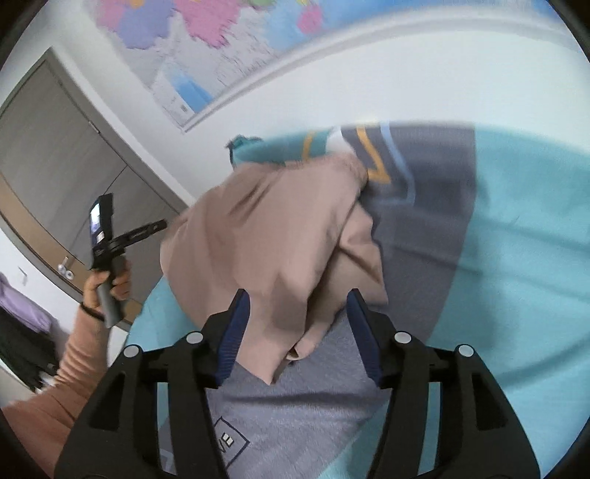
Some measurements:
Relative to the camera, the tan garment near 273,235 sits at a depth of 0.192m.
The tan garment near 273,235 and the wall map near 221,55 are 0.263m apart.
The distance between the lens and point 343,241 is 0.160m.
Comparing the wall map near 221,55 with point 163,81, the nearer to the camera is the wall map near 221,55.
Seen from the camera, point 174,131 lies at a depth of 0.557m.
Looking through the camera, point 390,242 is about 0.175m away.
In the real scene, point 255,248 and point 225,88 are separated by 0.268m, point to point.
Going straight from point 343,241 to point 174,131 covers 0.651m.
